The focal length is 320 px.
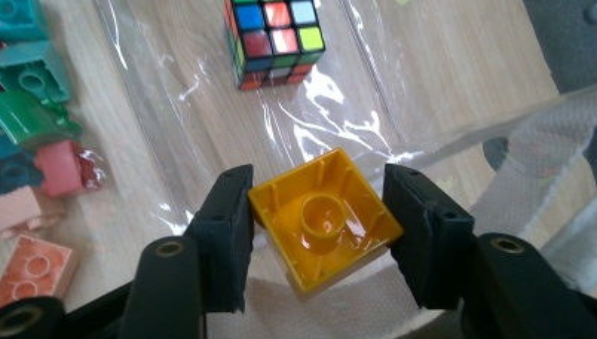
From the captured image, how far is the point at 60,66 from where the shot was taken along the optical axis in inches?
8.59

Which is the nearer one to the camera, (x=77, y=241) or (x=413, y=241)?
(x=413, y=241)

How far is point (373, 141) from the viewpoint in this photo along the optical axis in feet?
0.912

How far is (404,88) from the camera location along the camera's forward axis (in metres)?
0.289

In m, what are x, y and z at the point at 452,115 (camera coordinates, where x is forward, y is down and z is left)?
(0.298, -0.050, -0.141)

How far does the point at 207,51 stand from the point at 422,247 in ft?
0.762

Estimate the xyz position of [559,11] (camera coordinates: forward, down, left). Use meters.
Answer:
(1.183, -0.575, -0.947)

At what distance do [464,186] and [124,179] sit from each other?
28.3 cm

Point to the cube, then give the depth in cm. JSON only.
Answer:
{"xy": [272, 34], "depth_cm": 20.5}

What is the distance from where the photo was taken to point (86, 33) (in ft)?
0.770

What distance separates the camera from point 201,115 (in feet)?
0.813

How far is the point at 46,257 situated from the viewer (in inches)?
7.83

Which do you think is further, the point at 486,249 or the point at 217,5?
the point at 217,5

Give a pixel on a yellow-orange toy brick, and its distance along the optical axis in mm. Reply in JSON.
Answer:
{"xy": [323, 219], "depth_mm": 98}

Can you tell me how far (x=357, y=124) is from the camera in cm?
27.6

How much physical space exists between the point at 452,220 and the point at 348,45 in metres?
0.242

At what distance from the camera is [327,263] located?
0.093 m

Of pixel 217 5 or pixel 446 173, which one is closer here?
pixel 217 5

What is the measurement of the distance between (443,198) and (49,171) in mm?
220
